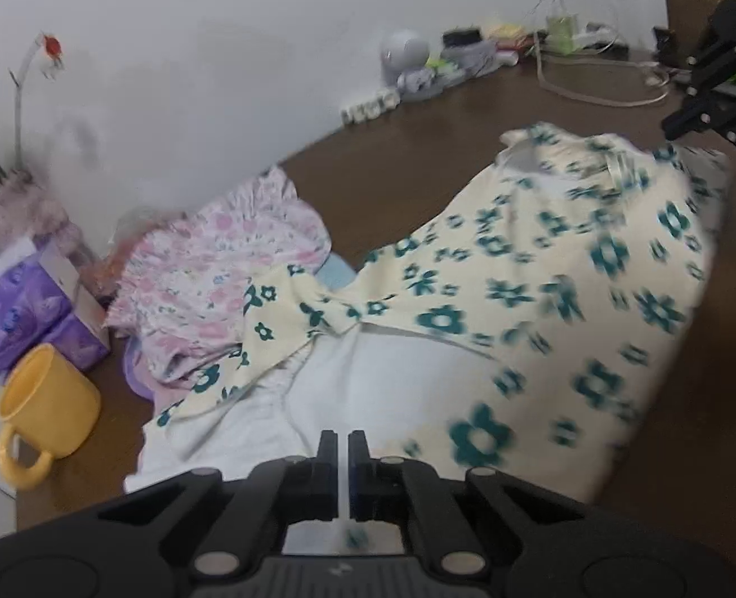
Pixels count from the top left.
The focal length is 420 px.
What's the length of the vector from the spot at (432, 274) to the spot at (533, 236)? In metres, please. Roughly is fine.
~0.09 metres
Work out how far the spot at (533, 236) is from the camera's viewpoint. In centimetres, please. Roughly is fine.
About 32 centimetres.
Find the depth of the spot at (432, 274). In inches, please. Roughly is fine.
It's 13 inches away.
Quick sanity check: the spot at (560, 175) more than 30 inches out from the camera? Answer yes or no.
no
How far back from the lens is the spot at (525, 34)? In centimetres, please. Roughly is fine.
It's roughly 76 centimetres from the lens.
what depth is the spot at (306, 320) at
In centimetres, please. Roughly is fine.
30 centimetres or so.
